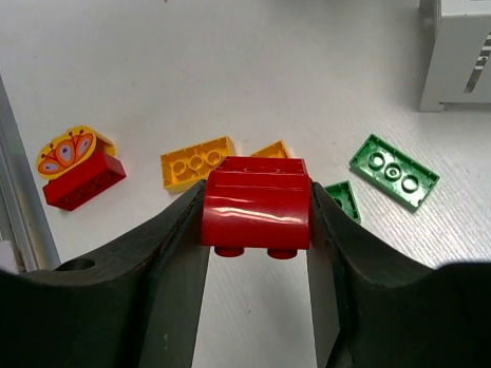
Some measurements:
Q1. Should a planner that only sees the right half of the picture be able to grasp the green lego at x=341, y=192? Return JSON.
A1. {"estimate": "yes"}

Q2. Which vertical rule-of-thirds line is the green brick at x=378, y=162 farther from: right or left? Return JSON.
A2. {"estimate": "left"}

